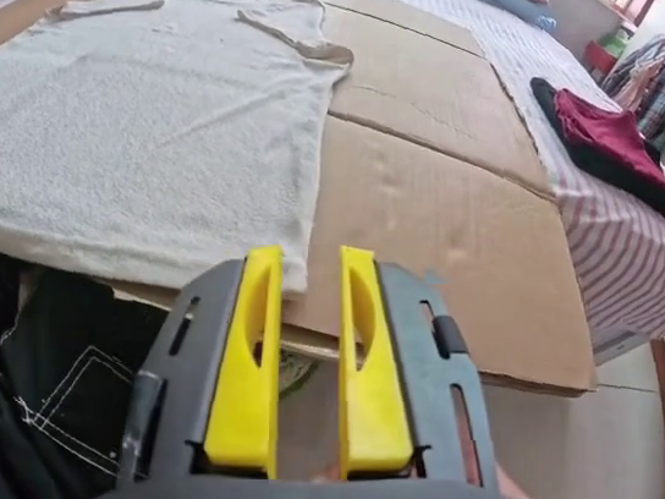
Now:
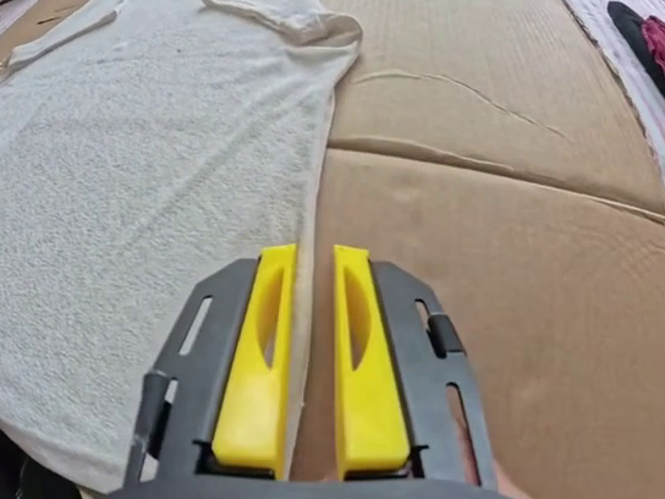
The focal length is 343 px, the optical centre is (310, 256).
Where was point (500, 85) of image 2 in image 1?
[438, 108]
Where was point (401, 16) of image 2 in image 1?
[377, 58]
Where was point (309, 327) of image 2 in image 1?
[318, 191]
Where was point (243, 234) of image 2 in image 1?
[276, 141]
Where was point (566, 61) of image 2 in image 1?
[486, 106]
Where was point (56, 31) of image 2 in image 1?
[106, 1]
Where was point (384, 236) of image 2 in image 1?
[362, 161]
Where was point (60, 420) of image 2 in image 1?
[111, 229]
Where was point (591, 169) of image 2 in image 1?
[493, 161]
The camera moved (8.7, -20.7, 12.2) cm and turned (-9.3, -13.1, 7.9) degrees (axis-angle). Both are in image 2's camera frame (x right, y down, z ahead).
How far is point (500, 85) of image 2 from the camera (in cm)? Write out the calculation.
In image 1: (438, 108)
Lens distortion: too large to triangulate
Depth ≈ 38.6 cm
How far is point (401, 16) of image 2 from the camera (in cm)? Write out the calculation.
In image 1: (377, 58)
Lens distortion: too large to triangulate
Depth ≈ 46.8 cm
